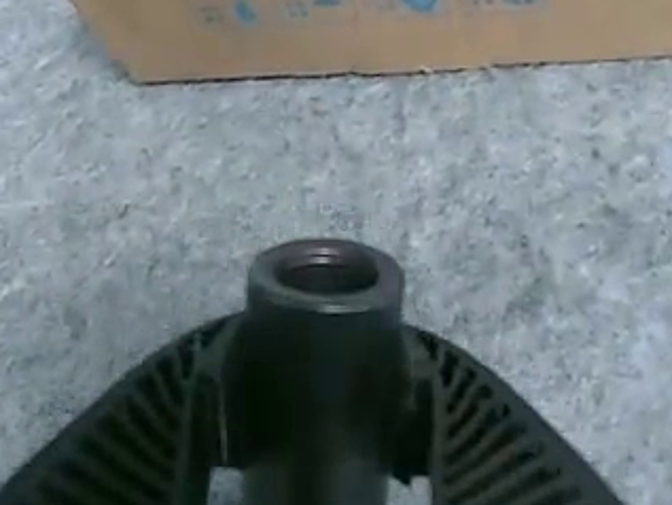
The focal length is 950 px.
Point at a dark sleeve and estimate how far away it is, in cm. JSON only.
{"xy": [327, 399], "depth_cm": 11.3}
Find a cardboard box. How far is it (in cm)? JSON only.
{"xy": [388, 1], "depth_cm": 22.1}
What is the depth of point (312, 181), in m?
0.234
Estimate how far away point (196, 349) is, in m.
0.117
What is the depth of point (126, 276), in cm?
23.6
